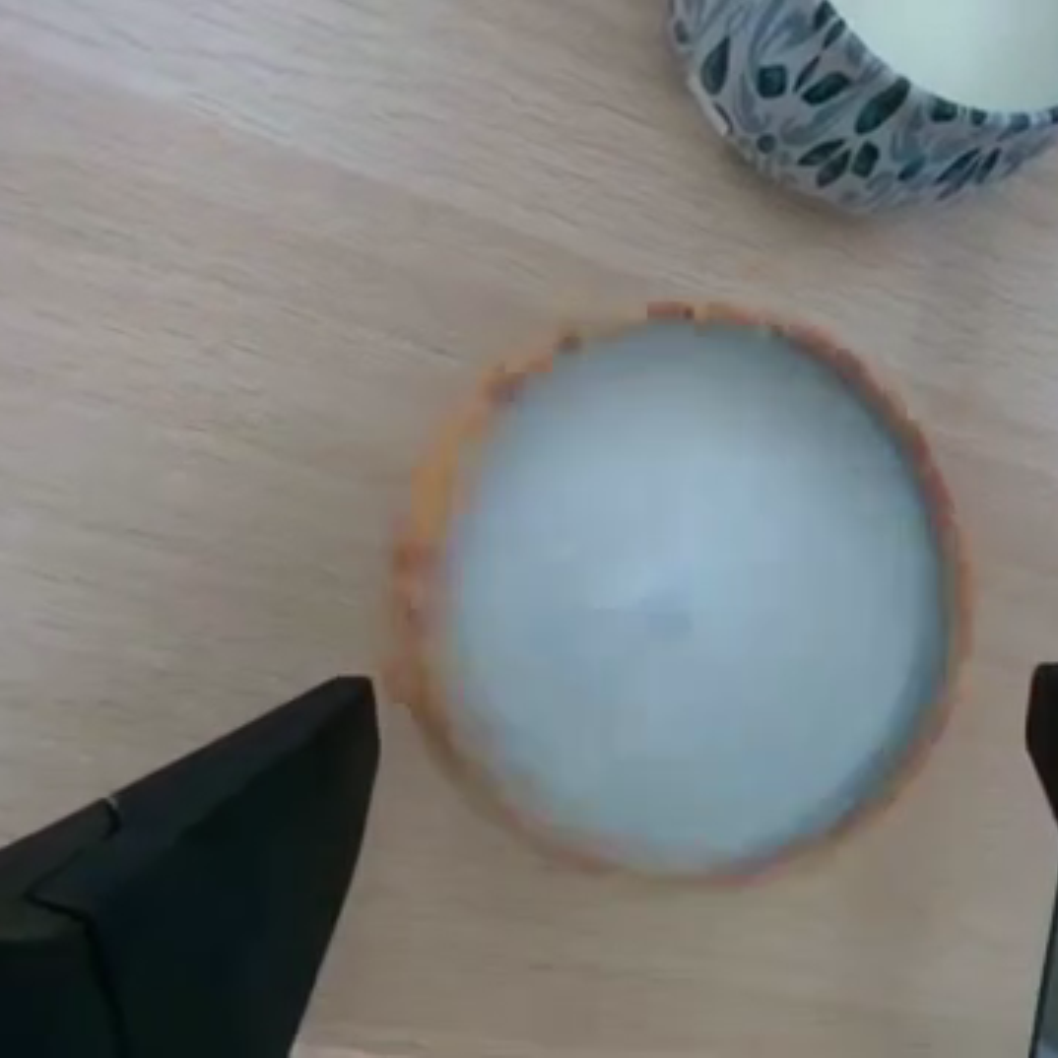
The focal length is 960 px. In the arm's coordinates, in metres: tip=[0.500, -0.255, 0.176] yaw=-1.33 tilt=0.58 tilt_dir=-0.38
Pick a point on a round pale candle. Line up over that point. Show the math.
Round pale candle: pixel (672, 598)
Where the gripper would land: (632, 694)
Error right in the picture: about 0.005 m
Error up in the picture: about 0.013 m
Picture right, in the arm's axes = (cos(yaw), sin(yaw)) = (cos(-1.33), sin(-1.33)) = (0.238, -0.971)
Picture up, in the arm's axes = (-sin(yaw), cos(yaw)) = (0.971, 0.238)
Move = error right * picture right + error up * picture up = 0.005 * (0.238, -0.971) + 0.013 * (0.971, 0.238) = (0.014, -0.002) m
Goal = tip + move = (0.500, -0.255) + (0.014, -0.002) = (0.514, -0.257) m
Length of the move = sqrt(0.014^2 + (-0.002)^2) = 0.014 m
Lined up before the move (within 0.02 m)? 0.014 < 0.02, so yes
